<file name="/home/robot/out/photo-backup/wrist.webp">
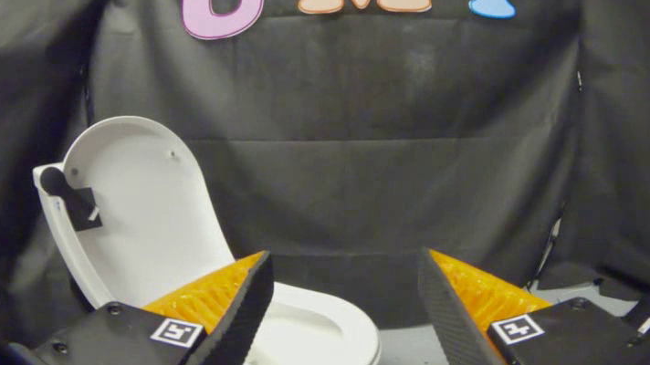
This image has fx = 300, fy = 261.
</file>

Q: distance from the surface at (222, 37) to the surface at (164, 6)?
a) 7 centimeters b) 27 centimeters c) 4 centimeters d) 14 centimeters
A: b)
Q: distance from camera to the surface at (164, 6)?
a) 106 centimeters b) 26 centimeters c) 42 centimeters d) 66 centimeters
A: d)
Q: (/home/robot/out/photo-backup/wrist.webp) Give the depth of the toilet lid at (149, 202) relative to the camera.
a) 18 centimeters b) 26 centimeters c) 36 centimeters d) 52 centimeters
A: d)
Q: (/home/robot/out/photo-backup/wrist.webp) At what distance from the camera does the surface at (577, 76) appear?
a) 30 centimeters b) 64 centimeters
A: b)
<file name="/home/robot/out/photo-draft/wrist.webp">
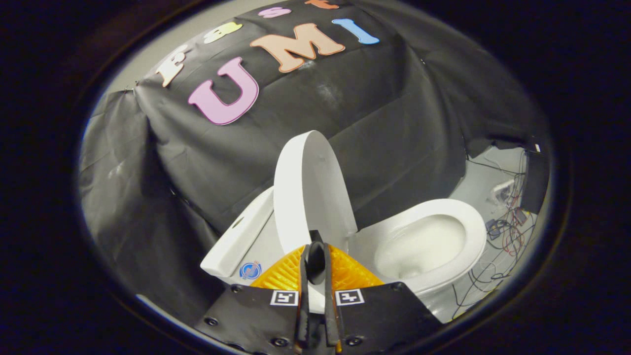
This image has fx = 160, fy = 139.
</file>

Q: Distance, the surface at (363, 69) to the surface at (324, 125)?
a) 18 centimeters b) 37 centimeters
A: b)
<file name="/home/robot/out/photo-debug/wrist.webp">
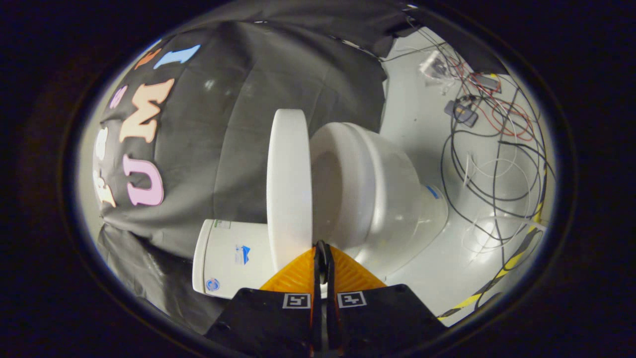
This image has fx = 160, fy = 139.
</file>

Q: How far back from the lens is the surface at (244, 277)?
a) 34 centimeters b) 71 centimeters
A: a)
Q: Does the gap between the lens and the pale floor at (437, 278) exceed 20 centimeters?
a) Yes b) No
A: a)
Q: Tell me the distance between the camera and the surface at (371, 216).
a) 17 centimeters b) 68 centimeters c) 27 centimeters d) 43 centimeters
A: a)
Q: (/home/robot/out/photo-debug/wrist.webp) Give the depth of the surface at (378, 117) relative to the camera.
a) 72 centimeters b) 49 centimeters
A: a)
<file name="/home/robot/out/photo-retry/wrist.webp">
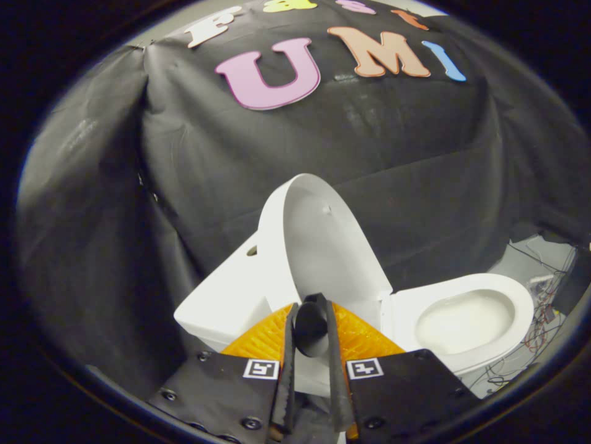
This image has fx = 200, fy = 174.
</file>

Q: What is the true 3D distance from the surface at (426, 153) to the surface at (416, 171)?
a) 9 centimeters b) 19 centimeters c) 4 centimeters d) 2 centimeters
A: a)
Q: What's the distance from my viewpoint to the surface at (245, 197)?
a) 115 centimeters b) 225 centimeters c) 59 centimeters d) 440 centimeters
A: c)
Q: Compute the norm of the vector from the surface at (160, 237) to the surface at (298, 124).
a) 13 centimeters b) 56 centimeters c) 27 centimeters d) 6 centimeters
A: b)
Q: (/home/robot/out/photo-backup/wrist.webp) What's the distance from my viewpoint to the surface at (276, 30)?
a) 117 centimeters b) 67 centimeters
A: b)
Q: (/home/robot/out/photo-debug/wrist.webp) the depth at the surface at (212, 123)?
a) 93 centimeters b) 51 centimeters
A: b)
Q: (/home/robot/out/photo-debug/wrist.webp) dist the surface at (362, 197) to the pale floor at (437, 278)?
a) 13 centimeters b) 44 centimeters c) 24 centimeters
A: b)
